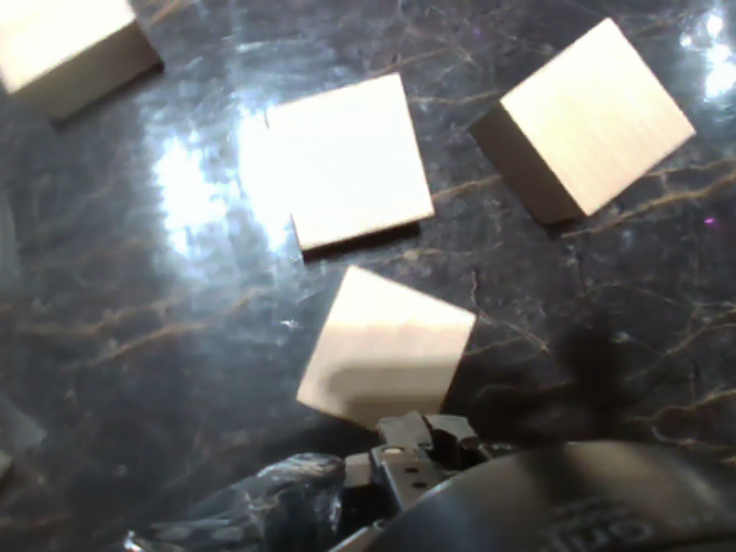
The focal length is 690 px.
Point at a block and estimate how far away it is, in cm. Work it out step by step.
Position in the image: (584, 128)
Endpoints: (537, 72), (625, 187)
Apparent size = sqrt((625 - 537)^2 + (187 - 72)^2) = 145 px
Real size ≈ 6.0 cm
Distance from the camera = focal length * real size / apparent size = 690 * 6.0 / 145 = 28.6 cm
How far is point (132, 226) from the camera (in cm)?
34.7
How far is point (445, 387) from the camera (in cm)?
28.8
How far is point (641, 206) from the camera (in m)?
0.348
